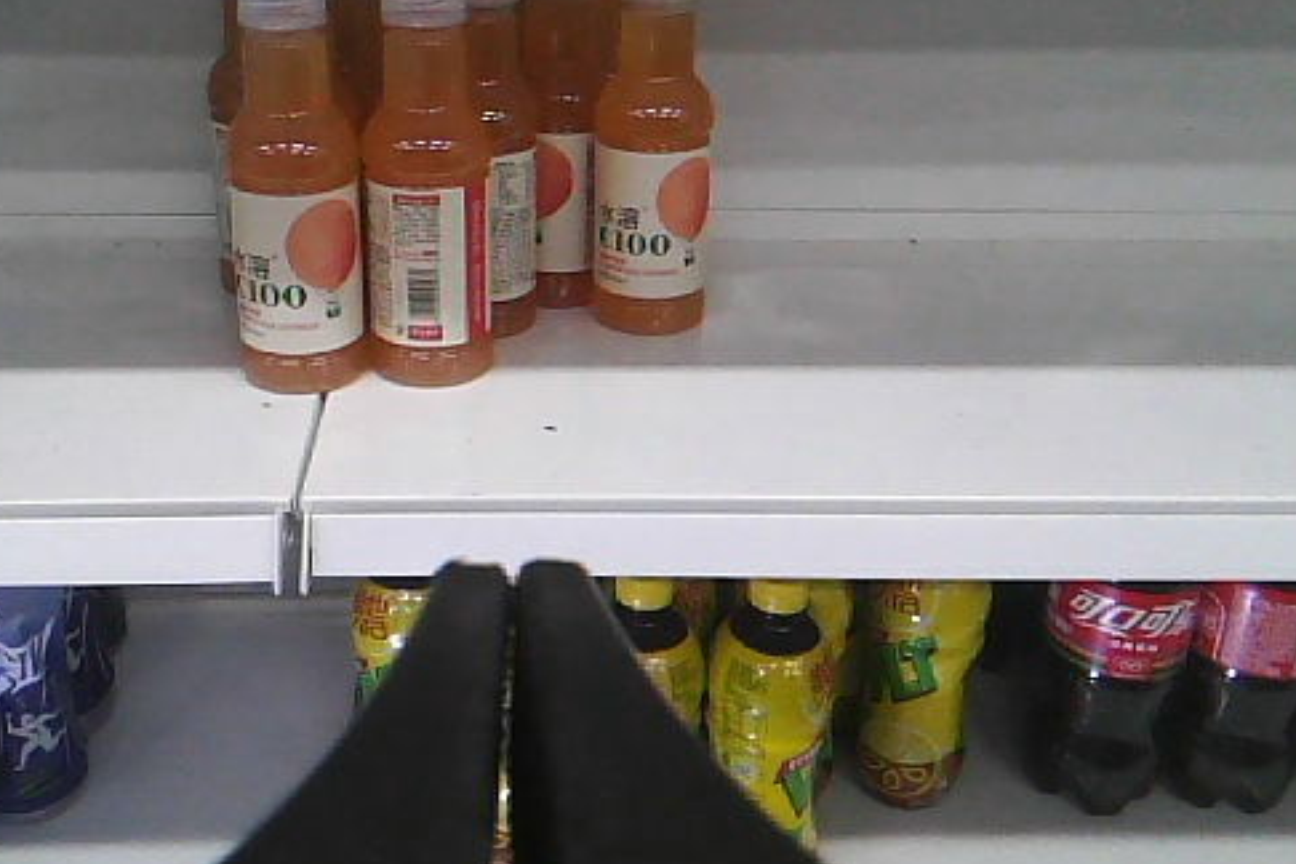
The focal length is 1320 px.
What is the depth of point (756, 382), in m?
0.682
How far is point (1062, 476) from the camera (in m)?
0.593
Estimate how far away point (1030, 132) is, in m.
0.864
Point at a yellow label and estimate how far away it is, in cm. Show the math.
Position in the image: (926, 622)
Edges: (864, 687), (965, 695)
Span in pixels = √((965 - 864)² + (695 - 687)²) = 101 px
Real span ≈ 5.9 cm
Distance = focal length × real span / span in pixels = 1320 × 5.9 / 101 = 77.1 cm
